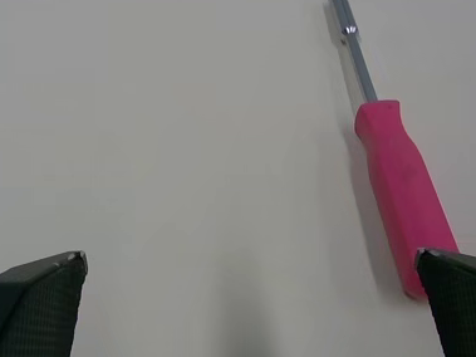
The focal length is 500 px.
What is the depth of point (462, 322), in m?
0.084
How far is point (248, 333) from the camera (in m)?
0.179
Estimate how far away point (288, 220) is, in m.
0.201
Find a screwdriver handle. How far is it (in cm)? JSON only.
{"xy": [415, 223], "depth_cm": 17.3}
